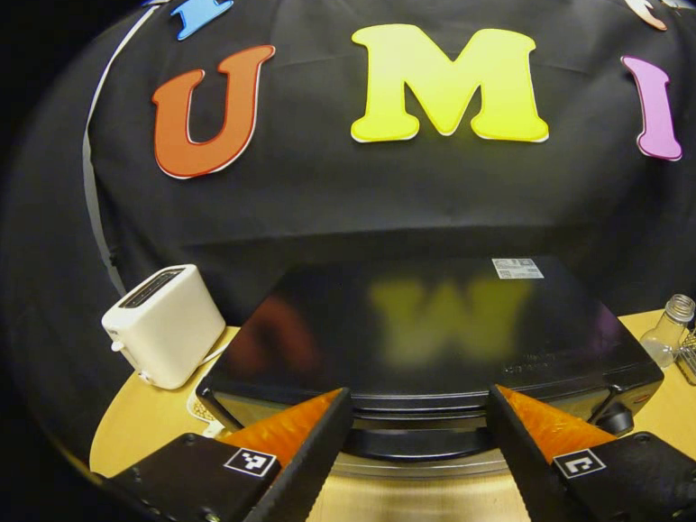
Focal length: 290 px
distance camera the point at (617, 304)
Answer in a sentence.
The estimated depth of the point at (617, 304) from the camera is 16.8 inches.
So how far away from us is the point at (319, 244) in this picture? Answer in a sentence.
The photo places the point at (319, 244) at a depth of 19.5 inches.
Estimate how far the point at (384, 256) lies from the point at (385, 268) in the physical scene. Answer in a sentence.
The distance from the point at (385, 268) to the point at (384, 256) is 7.8 inches.
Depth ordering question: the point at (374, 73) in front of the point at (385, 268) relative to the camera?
Nope.
